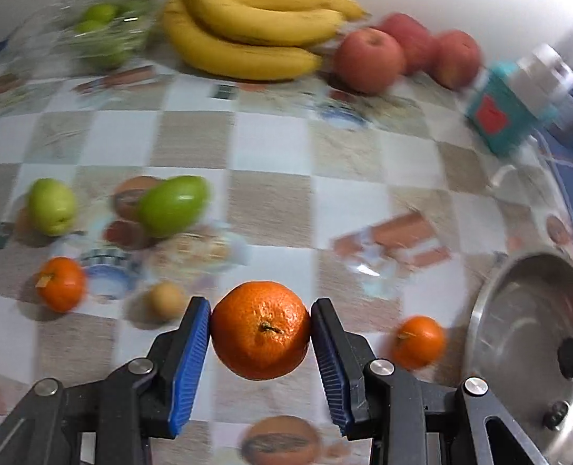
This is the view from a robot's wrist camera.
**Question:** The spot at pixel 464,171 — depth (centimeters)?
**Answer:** 29 cm or so.

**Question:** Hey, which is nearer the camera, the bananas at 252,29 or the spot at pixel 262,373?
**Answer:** Going with the spot at pixel 262,373.

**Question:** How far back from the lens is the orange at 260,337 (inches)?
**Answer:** I'd say 4 in.

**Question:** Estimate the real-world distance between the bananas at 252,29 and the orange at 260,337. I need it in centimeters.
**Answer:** Estimated: 27 cm.

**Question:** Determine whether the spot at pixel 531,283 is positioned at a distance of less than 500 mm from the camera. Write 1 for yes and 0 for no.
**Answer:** 1

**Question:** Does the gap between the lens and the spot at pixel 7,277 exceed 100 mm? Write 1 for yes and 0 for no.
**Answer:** 1

